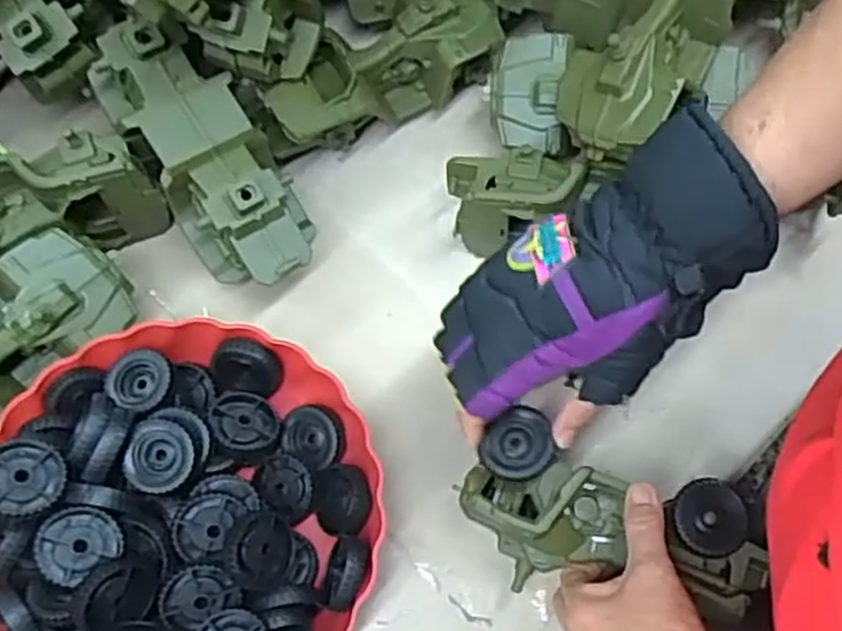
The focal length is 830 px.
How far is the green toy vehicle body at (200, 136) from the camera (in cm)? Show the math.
Endpoints: (120, 22), (285, 277)
Real size ~ 19.6 cm
Size in pixels = sqrt((285 - 120)**2 + (277 - 22)**2) = 304 px
Depth = focal length * real size / size in pixels = 830 * 19.6 / 304 = 53.5 cm
